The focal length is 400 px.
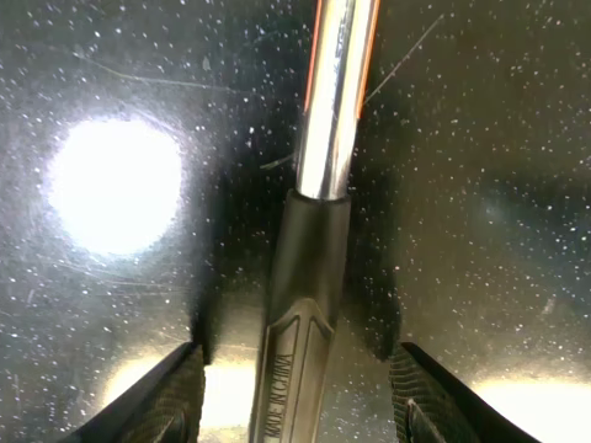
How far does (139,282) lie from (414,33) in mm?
77

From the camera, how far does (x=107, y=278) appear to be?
0.297ft

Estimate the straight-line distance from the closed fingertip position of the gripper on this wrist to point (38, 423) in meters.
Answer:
0.071

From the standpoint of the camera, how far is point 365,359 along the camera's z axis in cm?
10.0

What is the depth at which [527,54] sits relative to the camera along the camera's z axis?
0.077 m

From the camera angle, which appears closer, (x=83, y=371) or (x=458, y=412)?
(x=458, y=412)

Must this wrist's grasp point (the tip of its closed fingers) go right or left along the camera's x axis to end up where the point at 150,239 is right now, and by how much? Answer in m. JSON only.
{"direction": "left", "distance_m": 0.032}

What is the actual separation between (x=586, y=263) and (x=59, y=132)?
0.118 m

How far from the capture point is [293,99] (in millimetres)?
79

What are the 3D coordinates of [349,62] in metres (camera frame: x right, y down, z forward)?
(0.010, -0.028, 0.072)

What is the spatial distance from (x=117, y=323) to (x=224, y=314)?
0.025 meters

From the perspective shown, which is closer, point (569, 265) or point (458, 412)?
point (458, 412)

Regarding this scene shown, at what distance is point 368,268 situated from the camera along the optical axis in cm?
9.2

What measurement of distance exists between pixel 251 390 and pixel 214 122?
52 millimetres

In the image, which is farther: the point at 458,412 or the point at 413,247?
the point at 413,247

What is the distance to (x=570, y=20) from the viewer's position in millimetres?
76

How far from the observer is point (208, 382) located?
0.100m

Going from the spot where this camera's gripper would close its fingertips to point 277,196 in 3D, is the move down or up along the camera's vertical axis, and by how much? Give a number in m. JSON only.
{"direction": "up", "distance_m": 0.037}

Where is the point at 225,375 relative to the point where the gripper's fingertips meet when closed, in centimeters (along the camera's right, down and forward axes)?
(-1.8, 0.7, 0.1)

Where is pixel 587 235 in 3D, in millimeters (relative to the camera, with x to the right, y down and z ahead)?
(66, 3, 90)

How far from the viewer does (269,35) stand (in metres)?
0.075

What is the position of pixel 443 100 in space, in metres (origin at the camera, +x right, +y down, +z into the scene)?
(0.029, -0.024, 0.080)

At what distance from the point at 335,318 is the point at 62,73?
0.239 ft

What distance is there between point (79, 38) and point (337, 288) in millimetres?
69

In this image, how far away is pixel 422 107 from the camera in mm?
80
